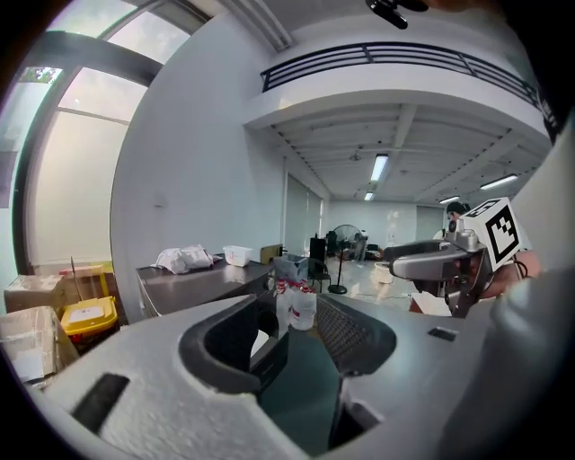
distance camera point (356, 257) 4.68 metres.
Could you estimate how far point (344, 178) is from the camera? 3.64 metres.
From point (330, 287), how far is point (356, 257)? 2.67 metres.
